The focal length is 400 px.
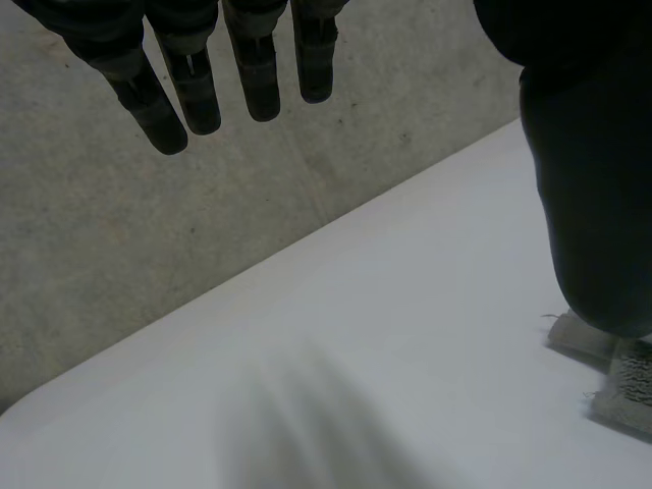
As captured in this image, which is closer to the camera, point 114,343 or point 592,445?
point 592,445

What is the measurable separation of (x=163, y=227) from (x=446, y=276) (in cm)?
44.2

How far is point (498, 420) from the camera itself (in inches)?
8.40

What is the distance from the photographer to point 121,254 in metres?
0.598

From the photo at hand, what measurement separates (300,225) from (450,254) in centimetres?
34.7

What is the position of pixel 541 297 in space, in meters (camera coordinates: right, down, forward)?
(0.155, 0.036, 0.287)

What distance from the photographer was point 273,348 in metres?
0.384

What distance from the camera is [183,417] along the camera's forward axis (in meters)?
0.345

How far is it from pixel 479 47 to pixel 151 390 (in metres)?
0.825

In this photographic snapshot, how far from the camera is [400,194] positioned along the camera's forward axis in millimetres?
693

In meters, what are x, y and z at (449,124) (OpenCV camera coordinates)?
(0.244, -0.245, 0.792)

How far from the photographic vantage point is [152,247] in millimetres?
613

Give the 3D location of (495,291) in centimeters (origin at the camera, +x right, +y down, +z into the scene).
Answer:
(13.4, 3.5, 31.6)

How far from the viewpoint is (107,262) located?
0.592 meters

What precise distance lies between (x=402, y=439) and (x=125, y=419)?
0.959 ft

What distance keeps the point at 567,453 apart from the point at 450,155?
0.691 meters

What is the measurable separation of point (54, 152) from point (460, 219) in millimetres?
549

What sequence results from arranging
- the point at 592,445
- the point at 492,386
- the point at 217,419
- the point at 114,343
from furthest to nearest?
1. the point at 114,343
2. the point at 217,419
3. the point at 492,386
4. the point at 592,445

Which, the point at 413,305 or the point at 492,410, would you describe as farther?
the point at 413,305

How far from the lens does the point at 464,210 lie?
49.4 cm

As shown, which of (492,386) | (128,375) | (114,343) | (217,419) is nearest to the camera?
(492,386)

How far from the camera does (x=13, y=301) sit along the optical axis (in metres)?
0.554

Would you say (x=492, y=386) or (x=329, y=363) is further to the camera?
(x=329, y=363)
